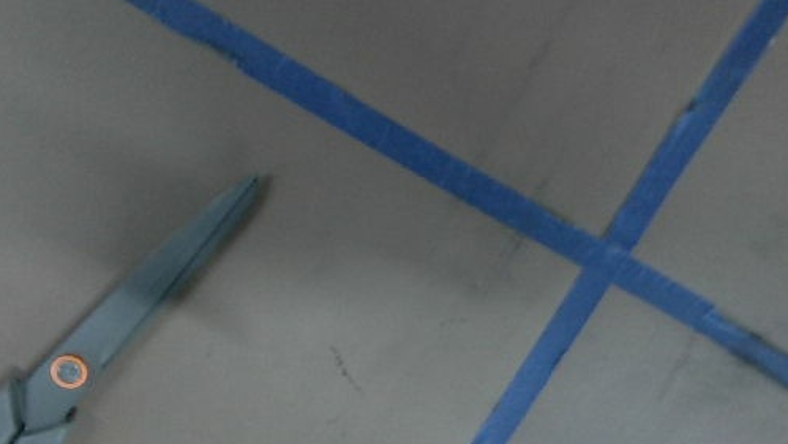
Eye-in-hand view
the blade located at (x=87, y=348) long side	4.0 inches
viewer distance to the blade located at (x=87, y=348)	8.8 inches
true width of the blade located at (x=87, y=348)	0.5 inches
